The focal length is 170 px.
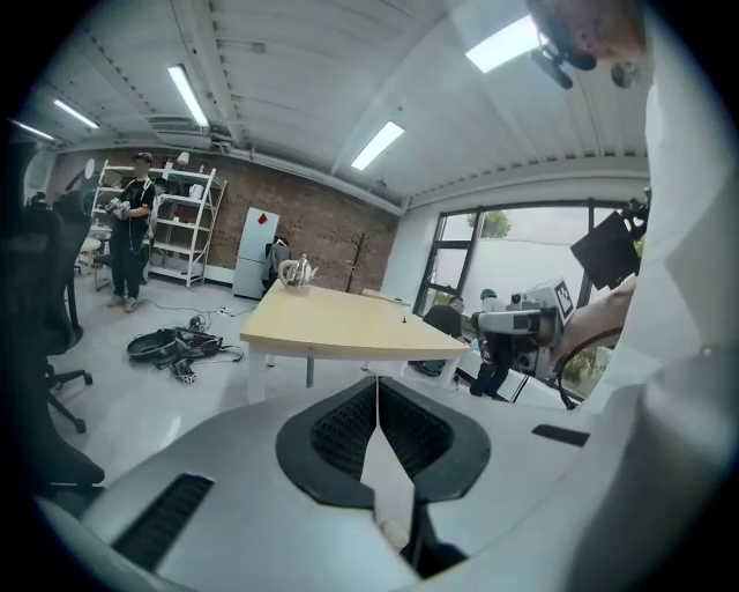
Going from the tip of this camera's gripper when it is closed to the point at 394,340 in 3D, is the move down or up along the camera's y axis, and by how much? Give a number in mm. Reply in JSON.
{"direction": "down", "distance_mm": 103}

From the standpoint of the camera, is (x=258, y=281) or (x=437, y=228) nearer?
(x=258, y=281)

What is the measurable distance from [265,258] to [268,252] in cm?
31.5

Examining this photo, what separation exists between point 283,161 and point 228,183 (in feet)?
3.453

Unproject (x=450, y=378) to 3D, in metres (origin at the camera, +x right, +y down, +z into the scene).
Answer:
(0.399, 0.411, 0.794)

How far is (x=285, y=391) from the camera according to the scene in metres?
1.030

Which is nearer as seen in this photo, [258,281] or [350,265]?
[258,281]

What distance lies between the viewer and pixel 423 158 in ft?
6.606

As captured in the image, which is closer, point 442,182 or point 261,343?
point 261,343

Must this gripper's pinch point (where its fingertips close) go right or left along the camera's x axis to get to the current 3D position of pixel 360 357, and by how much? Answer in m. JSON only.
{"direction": "left", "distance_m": 0.042}

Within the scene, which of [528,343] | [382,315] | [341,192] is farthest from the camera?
[341,192]

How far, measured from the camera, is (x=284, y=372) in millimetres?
1213

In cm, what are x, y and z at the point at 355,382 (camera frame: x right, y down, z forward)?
(-14.2, 71.1, 137.8)

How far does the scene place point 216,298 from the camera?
1.972 metres

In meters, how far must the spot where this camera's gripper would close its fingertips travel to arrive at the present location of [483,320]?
0.176

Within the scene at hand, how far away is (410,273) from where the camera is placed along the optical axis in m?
3.262

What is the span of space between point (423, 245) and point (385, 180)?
1408mm

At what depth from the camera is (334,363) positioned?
61.72 inches

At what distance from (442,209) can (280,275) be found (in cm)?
308.0

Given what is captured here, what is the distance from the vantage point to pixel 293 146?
85.69 inches

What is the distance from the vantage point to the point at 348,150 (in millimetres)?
2194

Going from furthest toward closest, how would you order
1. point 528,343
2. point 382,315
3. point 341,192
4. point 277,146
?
point 341,192 → point 277,146 → point 382,315 → point 528,343

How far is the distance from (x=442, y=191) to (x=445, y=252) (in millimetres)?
1054

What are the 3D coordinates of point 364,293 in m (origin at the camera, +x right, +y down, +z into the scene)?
(-0.088, -0.049, 1.983)

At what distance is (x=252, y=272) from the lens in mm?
2352

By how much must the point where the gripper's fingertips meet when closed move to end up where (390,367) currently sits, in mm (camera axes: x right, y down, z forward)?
(194, 694, 1681)

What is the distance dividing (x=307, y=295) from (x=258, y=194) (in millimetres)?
2878
